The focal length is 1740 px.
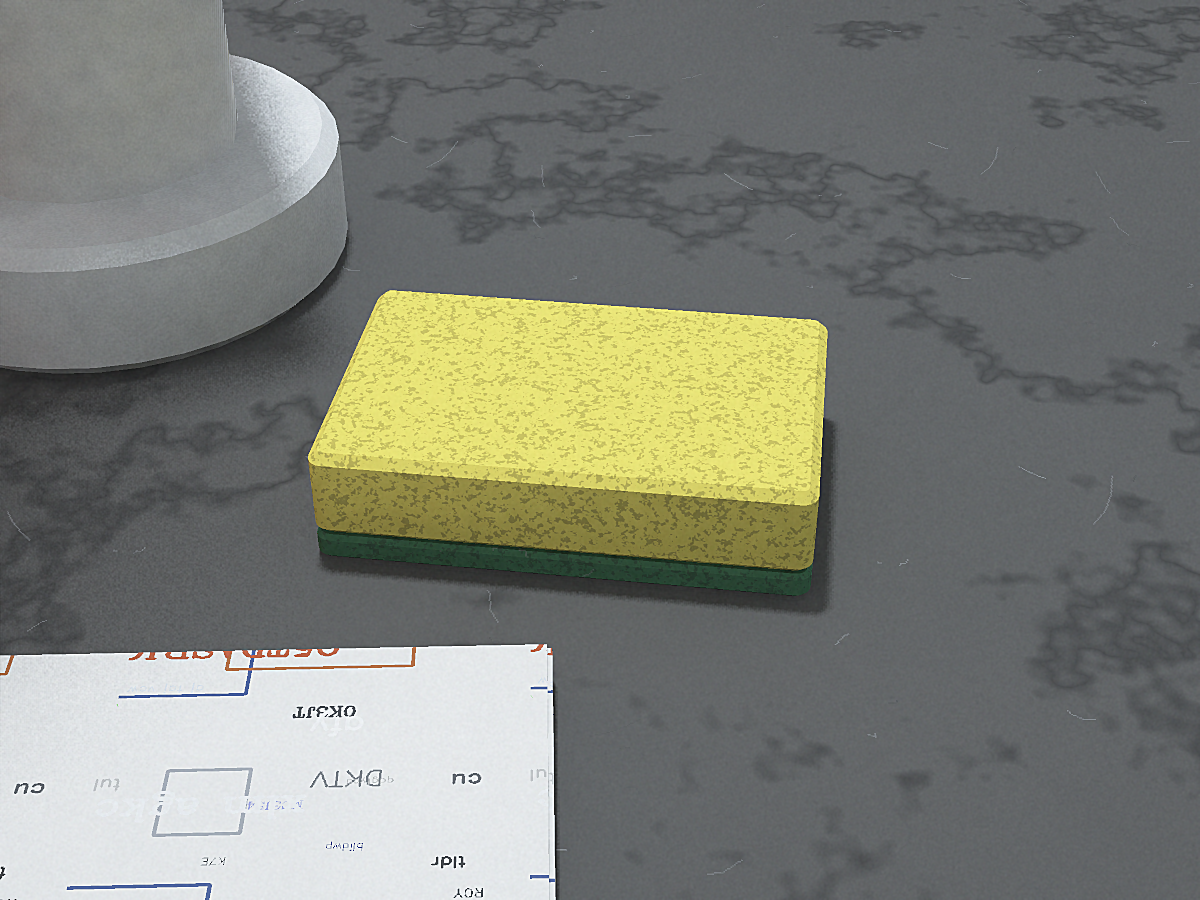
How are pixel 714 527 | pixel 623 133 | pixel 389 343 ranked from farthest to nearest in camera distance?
pixel 623 133
pixel 389 343
pixel 714 527

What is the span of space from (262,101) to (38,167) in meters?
0.07

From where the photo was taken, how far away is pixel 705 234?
0.48 meters

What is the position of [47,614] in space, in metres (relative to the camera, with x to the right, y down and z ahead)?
(-0.113, 0.034, 0.356)

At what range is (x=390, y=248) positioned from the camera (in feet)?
1.56

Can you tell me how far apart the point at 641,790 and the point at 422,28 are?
1.157 feet

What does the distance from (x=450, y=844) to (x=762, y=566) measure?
95 millimetres

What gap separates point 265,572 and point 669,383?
0.10 meters

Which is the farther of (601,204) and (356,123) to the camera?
(356,123)

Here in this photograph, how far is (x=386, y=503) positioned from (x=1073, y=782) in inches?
5.72

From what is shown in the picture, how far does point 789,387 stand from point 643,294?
0.298 feet

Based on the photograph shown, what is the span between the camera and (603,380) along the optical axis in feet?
1.24

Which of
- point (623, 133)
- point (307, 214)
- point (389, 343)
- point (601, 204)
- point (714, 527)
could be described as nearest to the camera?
point (714, 527)

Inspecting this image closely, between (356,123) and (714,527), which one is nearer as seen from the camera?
(714,527)

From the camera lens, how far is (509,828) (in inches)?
11.71

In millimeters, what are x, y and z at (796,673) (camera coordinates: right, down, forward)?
(39, 44, 342)

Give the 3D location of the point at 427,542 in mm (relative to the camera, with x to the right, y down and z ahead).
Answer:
(-36, 19, 365)

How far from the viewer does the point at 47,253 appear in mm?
405

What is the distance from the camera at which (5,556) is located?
0.37 m

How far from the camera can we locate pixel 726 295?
1.494 feet

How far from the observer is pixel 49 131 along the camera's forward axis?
16.20 inches

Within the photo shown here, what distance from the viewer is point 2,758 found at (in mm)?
310
